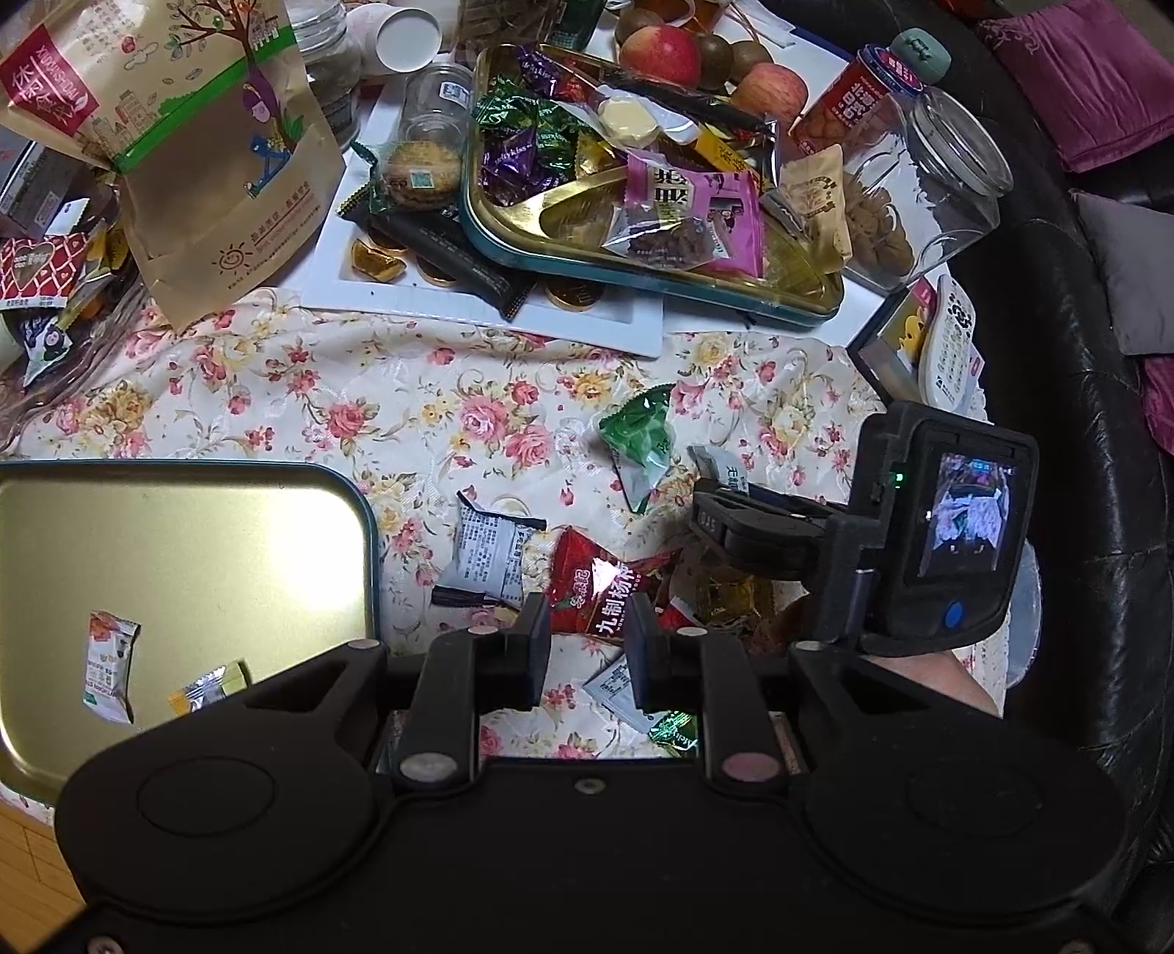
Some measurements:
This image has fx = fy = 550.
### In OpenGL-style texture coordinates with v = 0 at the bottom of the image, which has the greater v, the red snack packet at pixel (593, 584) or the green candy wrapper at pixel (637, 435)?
the green candy wrapper

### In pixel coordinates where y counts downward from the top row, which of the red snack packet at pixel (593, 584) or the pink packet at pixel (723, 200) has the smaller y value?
the pink packet

